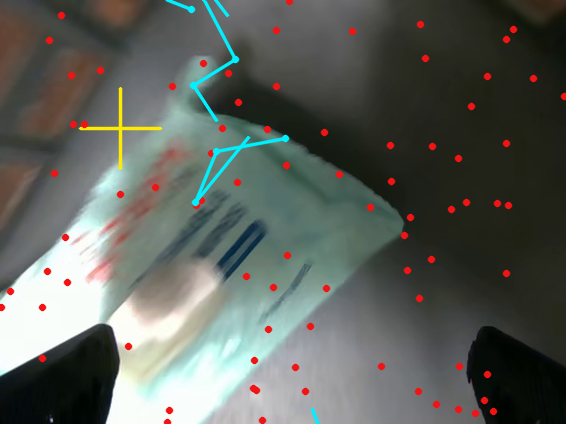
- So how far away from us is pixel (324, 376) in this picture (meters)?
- About 0.127 m.
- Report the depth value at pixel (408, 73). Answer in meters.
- Looks like 0.110 m.
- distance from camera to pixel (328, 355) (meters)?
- 0.126 m, roughly.
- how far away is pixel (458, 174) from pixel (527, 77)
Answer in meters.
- It comes to 0.033 m.
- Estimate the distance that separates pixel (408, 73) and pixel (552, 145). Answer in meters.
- Looks like 0.048 m.
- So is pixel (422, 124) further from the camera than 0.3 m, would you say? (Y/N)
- N
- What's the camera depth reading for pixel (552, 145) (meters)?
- It's 0.111 m away.
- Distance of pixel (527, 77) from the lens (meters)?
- The camera is 0.106 m from pixel (527, 77).
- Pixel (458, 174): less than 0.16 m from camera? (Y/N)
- Y
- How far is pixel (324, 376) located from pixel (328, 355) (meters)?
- Looks like 0.008 m.
